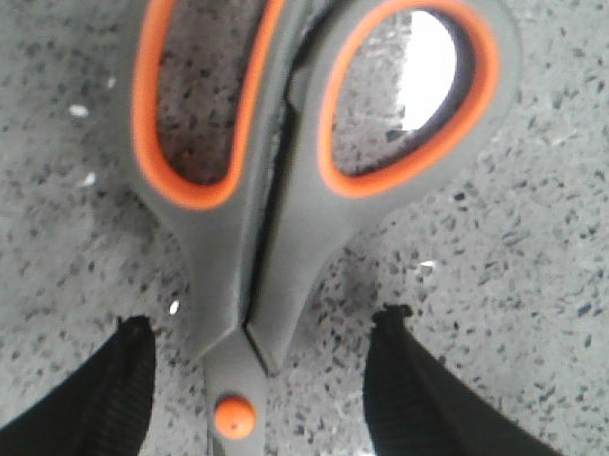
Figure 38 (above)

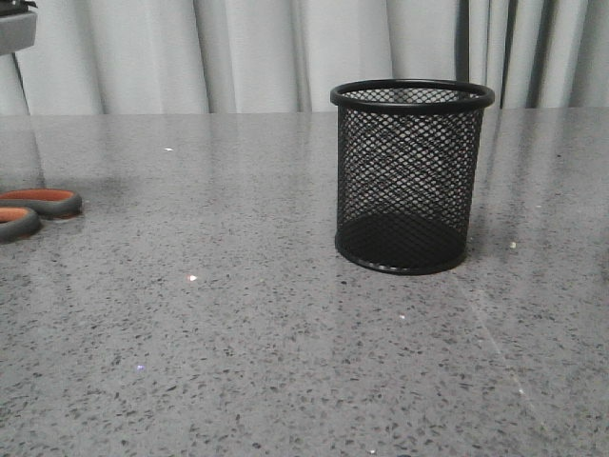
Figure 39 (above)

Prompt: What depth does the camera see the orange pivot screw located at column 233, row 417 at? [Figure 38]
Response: Seen from the camera, the orange pivot screw located at column 233, row 417 lies at a depth of 5.5 inches.

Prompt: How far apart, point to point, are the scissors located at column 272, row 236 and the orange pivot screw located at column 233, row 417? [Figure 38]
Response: A string stretched from the scissors located at column 272, row 236 to the orange pivot screw located at column 233, row 417 would measure 1.9 inches.

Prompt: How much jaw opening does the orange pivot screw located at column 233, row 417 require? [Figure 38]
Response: A grasp on the orange pivot screw located at column 233, row 417 requires a jaw opening of about 0.4 inches.

